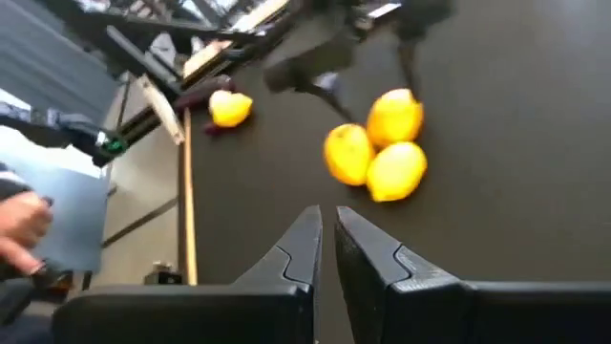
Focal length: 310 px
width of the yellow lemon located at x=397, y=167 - 2.3 in
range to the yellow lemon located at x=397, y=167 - 12.4 in
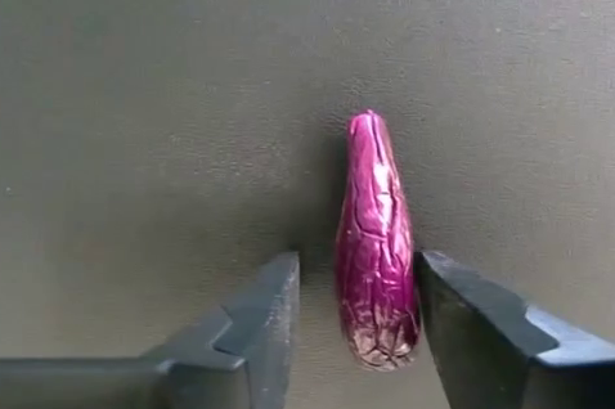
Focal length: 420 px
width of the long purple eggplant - 0.6 in
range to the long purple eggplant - 3.5 in
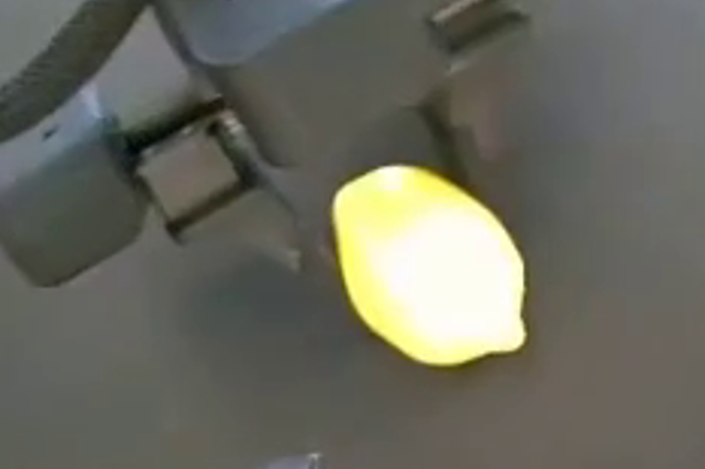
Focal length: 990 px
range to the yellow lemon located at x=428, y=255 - 11.6 in
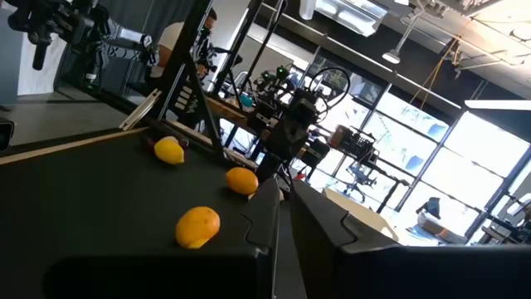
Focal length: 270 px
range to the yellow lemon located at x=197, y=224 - 14.3 in
